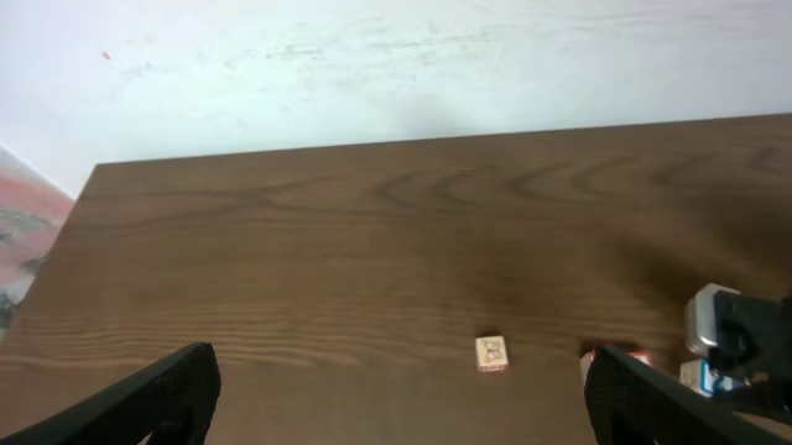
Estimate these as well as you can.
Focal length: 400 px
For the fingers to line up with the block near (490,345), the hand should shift 3.9 inches right.
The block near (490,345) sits 17.3 inches from the camera.
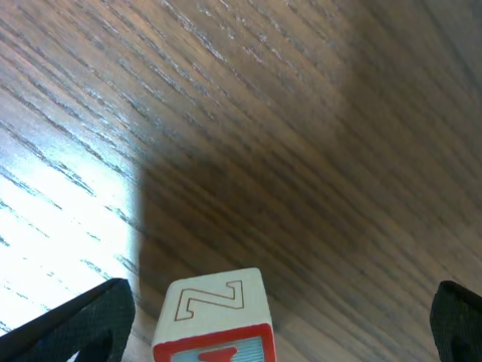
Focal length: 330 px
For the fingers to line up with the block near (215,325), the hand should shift 0.6 inches left.
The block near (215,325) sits 3.2 inches from the camera.
